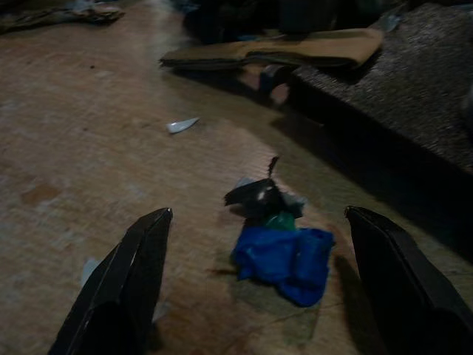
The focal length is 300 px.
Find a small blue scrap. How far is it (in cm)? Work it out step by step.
Location: (286, 259)
Edges: (232, 254), (328, 271)
Size in pixels = √((328 − 232)² + (271 − 254)²) = 97 px
Actual size ≈ 3.3 cm
Depth = focal length × actual size ÷ size in pixels = 300 × 3.3 ÷ 97 = 10.2 cm
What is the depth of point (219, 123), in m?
0.176
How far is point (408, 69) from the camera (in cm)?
15.0
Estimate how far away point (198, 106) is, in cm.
18.8
